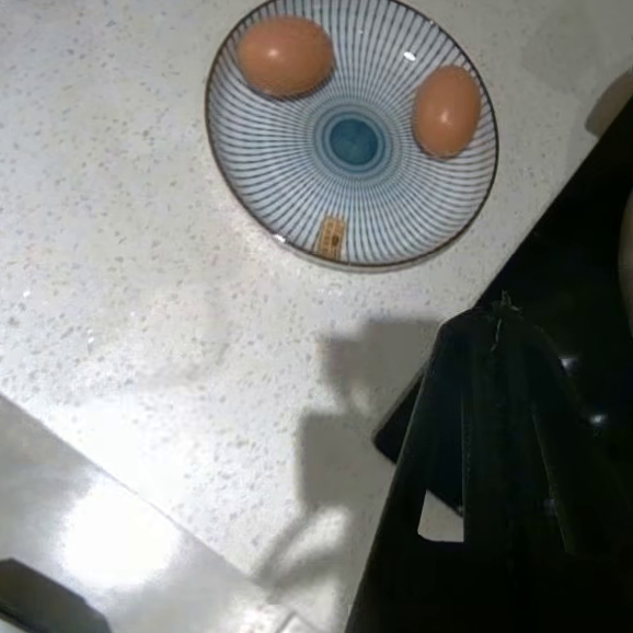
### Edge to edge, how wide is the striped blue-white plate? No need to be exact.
About 17 cm.

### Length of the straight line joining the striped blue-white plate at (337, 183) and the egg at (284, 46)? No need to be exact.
About 8 cm.

